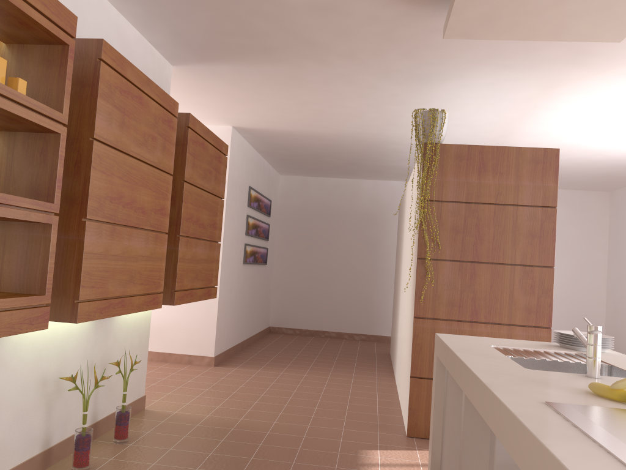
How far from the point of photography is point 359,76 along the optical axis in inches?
156

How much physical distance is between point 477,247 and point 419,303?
1.79 feet

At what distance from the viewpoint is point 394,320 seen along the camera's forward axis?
671 cm

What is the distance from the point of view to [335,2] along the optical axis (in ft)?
9.40

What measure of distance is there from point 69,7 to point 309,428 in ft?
9.48

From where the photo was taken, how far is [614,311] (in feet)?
25.3

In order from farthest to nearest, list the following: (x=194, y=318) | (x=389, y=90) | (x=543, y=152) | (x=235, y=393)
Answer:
1. (x=194, y=318)
2. (x=235, y=393)
3. (x=389, y=90)
4. (x=543, y=152)

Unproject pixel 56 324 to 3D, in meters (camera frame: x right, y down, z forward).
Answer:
(-1.29, 0.45, 2.73)

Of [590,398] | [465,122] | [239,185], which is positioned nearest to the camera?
[590,398]

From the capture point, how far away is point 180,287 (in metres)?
3.41

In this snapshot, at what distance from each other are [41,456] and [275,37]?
266cm

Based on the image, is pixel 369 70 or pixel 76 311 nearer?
pixel 76 311

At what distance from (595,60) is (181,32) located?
102 inches

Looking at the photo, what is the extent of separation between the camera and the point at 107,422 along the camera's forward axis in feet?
10.9

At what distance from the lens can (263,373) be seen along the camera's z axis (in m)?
5.41

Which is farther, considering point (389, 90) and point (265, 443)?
point (389, 90)

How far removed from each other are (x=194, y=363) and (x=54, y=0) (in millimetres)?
4229

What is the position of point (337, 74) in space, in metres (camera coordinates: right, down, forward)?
(0.18, -1.17, 3.94)

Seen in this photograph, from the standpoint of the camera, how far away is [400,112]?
4773 mm

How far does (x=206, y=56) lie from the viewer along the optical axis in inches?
148

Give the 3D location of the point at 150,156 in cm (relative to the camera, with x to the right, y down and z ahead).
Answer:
(-85, -41, 284)

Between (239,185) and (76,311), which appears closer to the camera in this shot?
(76,311)

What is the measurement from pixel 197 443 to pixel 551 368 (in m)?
2.07
